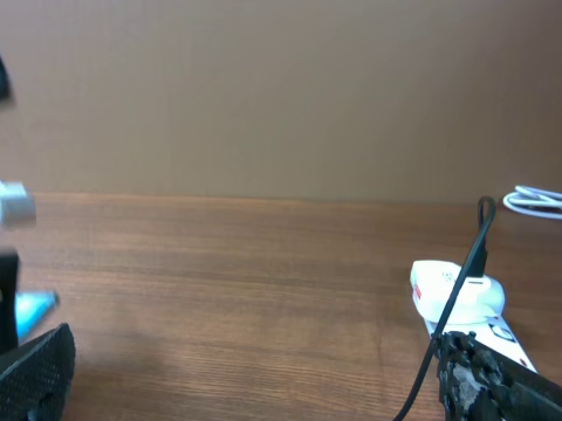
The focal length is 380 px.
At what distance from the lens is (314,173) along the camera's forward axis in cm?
63.0

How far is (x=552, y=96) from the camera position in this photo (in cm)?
56.4

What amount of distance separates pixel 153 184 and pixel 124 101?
145 millimetres

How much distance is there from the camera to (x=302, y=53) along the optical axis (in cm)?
55.1

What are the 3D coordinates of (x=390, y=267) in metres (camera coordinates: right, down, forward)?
(0.131, 0.068, 0.465)

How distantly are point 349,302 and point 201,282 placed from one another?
164 mm

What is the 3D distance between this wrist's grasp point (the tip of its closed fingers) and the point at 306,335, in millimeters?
278

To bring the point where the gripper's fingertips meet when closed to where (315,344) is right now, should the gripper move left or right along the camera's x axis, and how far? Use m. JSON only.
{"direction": "right", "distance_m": 0.037}

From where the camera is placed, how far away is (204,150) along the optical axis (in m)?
0.621

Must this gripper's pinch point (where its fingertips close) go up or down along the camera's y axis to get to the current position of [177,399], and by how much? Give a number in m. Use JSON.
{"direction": "down", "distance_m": 0.113}

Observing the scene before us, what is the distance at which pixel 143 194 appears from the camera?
2.142 feet

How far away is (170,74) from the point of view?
0.572 m

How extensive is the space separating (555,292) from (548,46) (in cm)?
33.9

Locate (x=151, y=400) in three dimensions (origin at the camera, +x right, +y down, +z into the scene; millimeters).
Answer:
(-101, 149, 289)

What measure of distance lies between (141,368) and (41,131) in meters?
0.500

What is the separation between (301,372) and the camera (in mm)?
319

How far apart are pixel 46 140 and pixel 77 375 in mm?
475

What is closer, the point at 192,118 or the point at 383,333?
the point at 383,333

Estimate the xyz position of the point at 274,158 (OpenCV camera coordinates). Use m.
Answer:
(-0.012, -0.085, 0.622)

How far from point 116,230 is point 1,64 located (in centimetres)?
36.2

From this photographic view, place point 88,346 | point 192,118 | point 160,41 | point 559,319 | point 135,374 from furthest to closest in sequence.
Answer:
point 192,118, point 160,41, point 559,319, point 88,346, point 135,374

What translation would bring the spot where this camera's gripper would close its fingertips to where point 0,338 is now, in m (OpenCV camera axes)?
(-0.169, 0.046, 0.130)

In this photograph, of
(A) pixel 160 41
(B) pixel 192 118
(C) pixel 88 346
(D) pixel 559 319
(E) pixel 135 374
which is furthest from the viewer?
(B) pixel 192 118

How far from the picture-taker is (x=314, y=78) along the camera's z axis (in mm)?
566

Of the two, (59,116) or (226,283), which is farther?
(59,116)

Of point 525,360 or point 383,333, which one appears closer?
point 525,360

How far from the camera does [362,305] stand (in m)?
0.398
